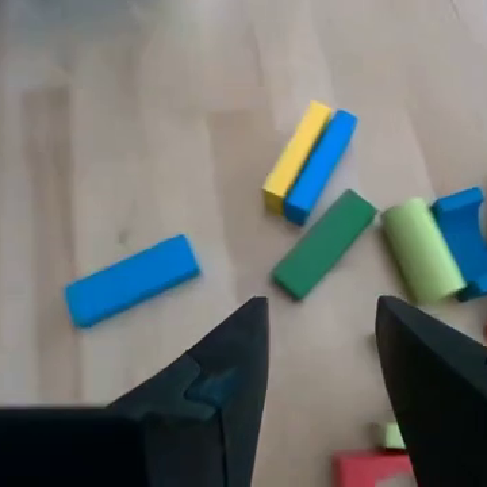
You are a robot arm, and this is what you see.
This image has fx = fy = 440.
Suppose the green bar at [346, 218] moved straight down the image without any sideways drift. Would it end up in the left half of the frame?
Answer: No
If I drag the light green cylinder block at [418, 245] straight away from the yellow bar at [295, 153], which way does it move in the image, right or left?
Answer: Right
In a mirrored copy of this image, which would be further left, the light green cylinder block at [418, 245] or the blue bar at [123, 284]?
Answer: The light green cylinder block
If something is placed just right of the green bar at [346, 218] in the picture, is it on the side of the green bar at [346, 218] that faces the blue bar at [123, 284]?
Answer: No
Starting a slow downward pan at the top of the picture, which would a viewer see before the other: the light green cylinder block at [418, 245] or the yellow bar at [295, 153]?
Answer: The yellow bar
Compared with the yellow bar at [295, 153], does the light green cylinder block at [418, 245] have more room between it and the photo's bottom edge?
Answer: No
